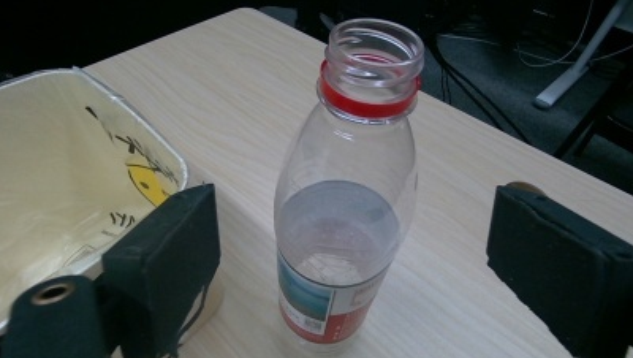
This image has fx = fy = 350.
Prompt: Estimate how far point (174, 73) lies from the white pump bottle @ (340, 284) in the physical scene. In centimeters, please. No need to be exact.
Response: Not in view

Prompt: Where in the image can you see a bottle?
Response: (347, 186)

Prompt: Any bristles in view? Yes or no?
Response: No

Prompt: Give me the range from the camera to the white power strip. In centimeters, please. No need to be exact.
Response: Not in the image

